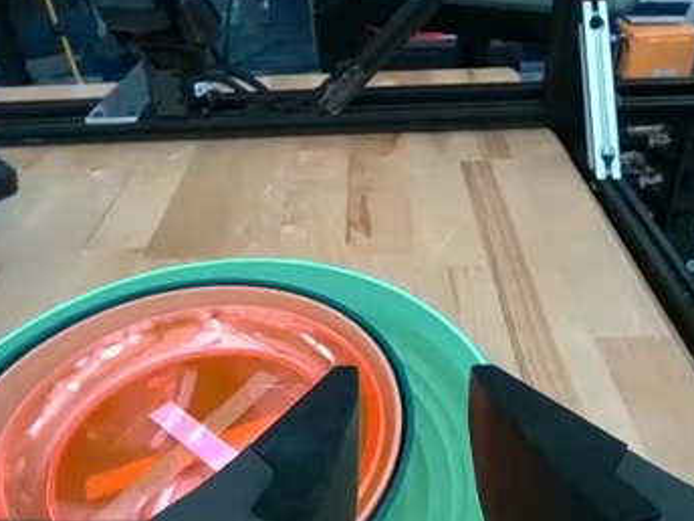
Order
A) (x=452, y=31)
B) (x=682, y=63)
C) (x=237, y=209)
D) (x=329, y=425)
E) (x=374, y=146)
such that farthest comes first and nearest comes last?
1. (x=682, y=63)
2. (x=452, y=31)
3. (x=374, y=146)
4. (x=237, y=209)
5. (x=329, y=425)

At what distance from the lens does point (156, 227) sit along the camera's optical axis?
48.6 centimetres

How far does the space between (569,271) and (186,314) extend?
242 mm

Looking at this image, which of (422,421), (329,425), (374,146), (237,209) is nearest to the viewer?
(329,425)

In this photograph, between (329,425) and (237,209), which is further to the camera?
(237,209)

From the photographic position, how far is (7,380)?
0.29 metres

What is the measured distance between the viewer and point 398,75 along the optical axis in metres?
0.72

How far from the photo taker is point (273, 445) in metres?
0.07

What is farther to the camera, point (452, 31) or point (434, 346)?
point (452, 31)

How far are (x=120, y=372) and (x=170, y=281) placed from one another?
0.06 metres

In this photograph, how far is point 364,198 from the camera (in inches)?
20.06

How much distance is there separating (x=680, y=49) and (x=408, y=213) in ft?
8.85

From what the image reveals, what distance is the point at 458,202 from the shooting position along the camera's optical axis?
0.50 metres

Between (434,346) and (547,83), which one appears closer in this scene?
(434,346)

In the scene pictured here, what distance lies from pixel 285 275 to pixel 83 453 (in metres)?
0.13

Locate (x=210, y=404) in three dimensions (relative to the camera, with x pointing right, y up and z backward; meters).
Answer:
(-0.060, -0.063, -0.286)

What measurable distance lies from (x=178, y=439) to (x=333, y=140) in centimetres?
38.5

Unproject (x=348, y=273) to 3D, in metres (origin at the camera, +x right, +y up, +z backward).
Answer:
(0.001, -0.007, -0.345)

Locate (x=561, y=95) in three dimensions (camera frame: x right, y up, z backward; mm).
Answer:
(191, 146, -582)

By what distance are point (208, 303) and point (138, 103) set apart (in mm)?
379

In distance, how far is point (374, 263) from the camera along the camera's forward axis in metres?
0.43

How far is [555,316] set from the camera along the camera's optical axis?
38.0 centimetres

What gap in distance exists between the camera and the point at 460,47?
0.86 metres
